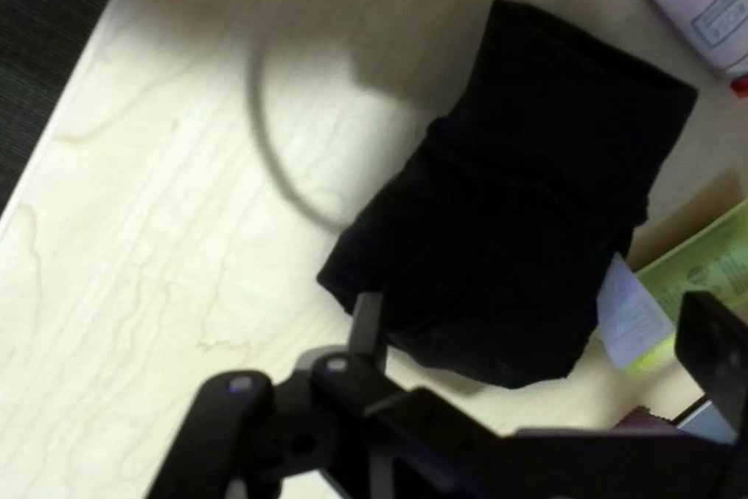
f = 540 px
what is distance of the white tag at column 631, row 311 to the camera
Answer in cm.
Around 18.3 cm.
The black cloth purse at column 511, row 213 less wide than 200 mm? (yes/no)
yes
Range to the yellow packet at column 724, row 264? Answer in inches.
Around 9.3 in.
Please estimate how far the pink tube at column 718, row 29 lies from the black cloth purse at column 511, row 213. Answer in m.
About 0.090 m.
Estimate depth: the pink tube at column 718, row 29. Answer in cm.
Close to 17.6 cm.
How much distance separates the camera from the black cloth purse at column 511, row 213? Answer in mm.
Roughly 177 mm.
